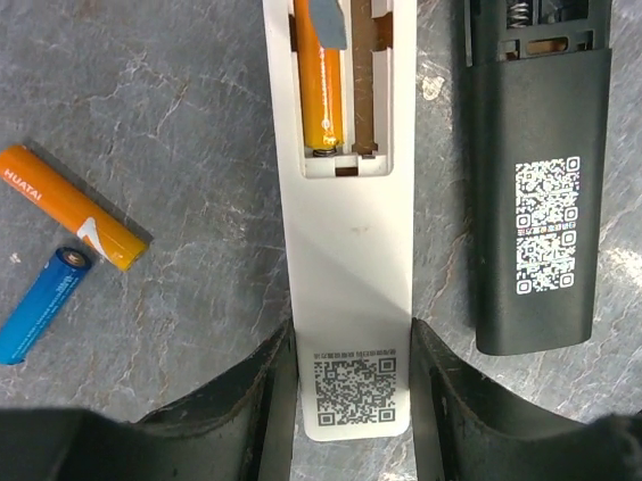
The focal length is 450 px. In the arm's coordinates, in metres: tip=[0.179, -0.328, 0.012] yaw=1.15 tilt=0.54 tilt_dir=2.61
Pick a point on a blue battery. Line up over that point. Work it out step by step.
Blue battery: at (41, 305)
Where the gripper would land: (354, 332)
Gap right in the image: about -0.094 m
Gap up in the image: about 0.015 m
Image right, in the arm's axes = (cos(yaw), sin(yaw)) = (cos(1.15), sin(1.15)) = (0.408, 0.913)
Image up, in the arm's axes = (-sin(yaw), cos(yaw)) = (-0.913, 0.408)
Move = gap right * image right + gap up * image up = -0.094 * (0.408, 0.913) + 0.015 * (-0.913, 0.408) = (-0.052, -0.080) m
New position = tip + move = (0.179, -0.328) + (-0.052, -0.080) = (0.127, -0.408) m
Distance to move = sqrt((-0.052)^2 + (-0.080)^2) = 0.095 m
Lined up before the move (within 0.02 m)? 0.095 >= 0.02, so no
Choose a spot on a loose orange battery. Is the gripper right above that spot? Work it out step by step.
Loose orange battery: at (70, 207)
Where the gripper would land: (354, 332)
Gap right in the image: about -0.079 m
Gap up in the image: about 0.045 m
Image right, in the arm's axes = (cos(yaw), sin(yaw)) = (cos(1.15), sin(1.15)) = (0.408, 0.913)
Image up, in the arm's axes = (-sin(yaw), cos(yaw)) = (-0.913, 0.408)
Move = gap right * image right + gap up * image up = -0.079 * (0.408, 0.913) + 0.045 * (-0.913, 0.408) = (-0.073, -0.054) m
New position = tip + move = (0.179, -0.328) + (-0.073, -0.054) = (0.106, -0.382) m
Distance to move = sqrt((-0.073)^2 + (-0.054)^2) = 0.091 m
Lined up (within 0.02 m)? 0.091 >= 0.02, so no
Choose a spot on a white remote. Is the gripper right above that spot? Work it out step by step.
White remote: at (352, 262)
Where the gripper would land: (354, 332)
Gap right in the image: about -0.001 m
Gap up in the image: about 0.029 m
Image right, in the arm's axes = (cos(yaw), sin(yaw)) = (cos(1.15), sin(1.15)) = (0.408, 0.913)
Image up, in the arm's axes = (-sin(yaw), cos(yaw)) = (-0.913, 0.408)
Move = gap right * image right + gap up * image up = -0.001 * (0.408, 0.913) + 0.029 * (-0.913, 0.408) = (-0.027, 0.011) m
New position = tip + move = (0.179, -0.328) + (-0.027, 0.011) = (0.152, -0.317) m
Distance to move = sqrt((-0.027)^2 + 0.011^2) = 0.029 m
Lined up (within 0.02 m)? 0.029 >= 0.02, so no
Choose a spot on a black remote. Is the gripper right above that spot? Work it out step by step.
Black remote: at (542, 193)
Where the gripper would land: (354, 332)
Gap right in the image: about 0.053 m
Gap up in the image: about 0.047 m
Image right, in the arm's axes = (cos(yaw), sin(yaw)) = (cos(1.15), sin(1.15)) = (0.408, 0.913)
Image up, in the arm's axes = (-sin(yaw), cos(yaw)) = (-0.913, 0.408)
Move = gap right * image right + gap up * image up = 0.053 * (0.408, 0.913) + 0.047 * (-0.913, 0.408) = (-0.021, 0.068) m
New position = tip + move = (0.179, -0.328) + (-0.021, 0.068) = (0.158, -0.260) m
Distance to move = sqrt((-0.021)^2 + 0.068^2) = 0.071 m
Lined up (within 0.02 m)? 0.071 >= 0.02, so no
